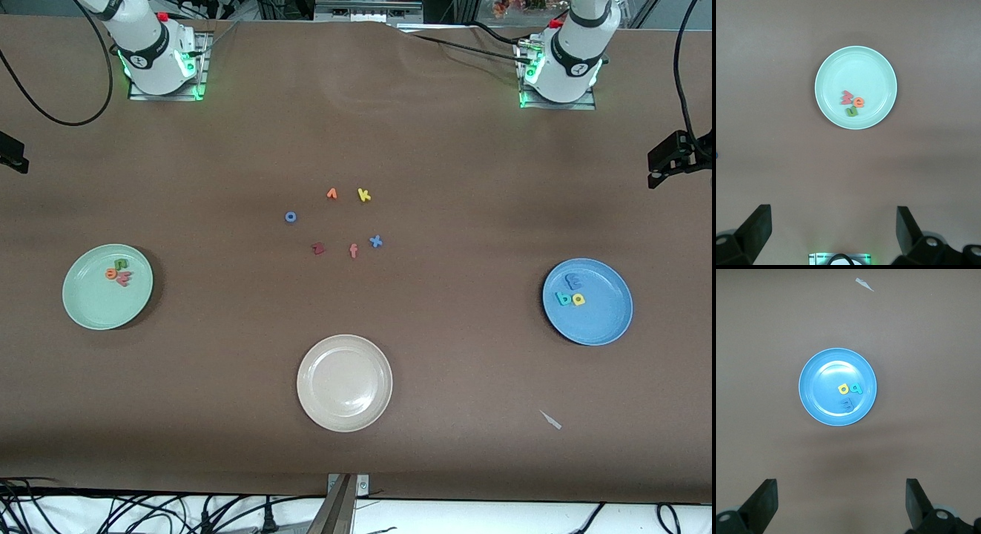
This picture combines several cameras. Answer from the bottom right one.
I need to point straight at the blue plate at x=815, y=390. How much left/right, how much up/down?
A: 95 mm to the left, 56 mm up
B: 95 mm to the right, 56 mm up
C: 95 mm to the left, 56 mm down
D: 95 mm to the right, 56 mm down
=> A
